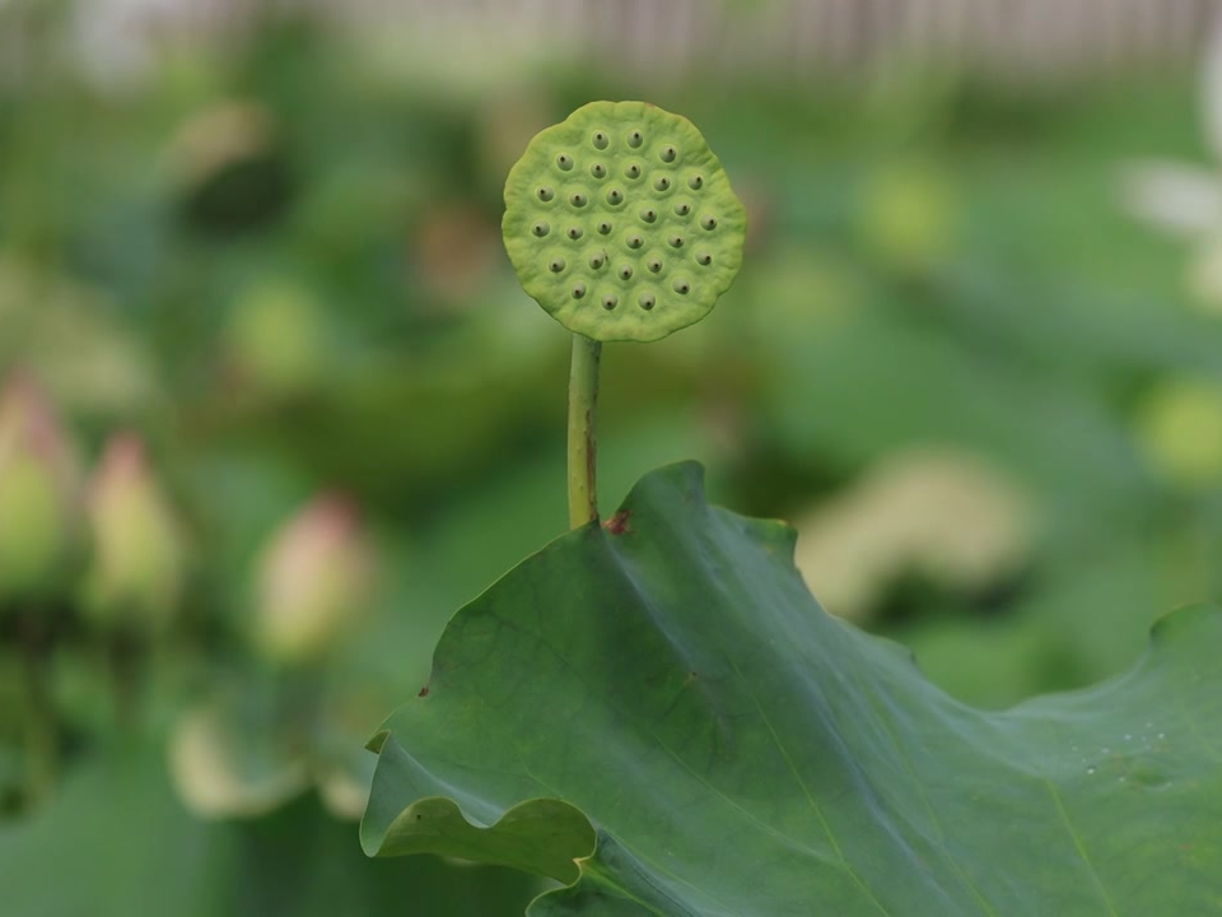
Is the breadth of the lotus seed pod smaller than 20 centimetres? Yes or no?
yes
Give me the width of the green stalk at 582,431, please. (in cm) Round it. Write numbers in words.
one centimetre
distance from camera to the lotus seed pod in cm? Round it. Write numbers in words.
one hundred two centimetres
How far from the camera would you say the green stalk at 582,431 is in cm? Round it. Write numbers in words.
one hundred five centimetres
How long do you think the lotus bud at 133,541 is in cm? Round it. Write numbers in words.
ten centimetres
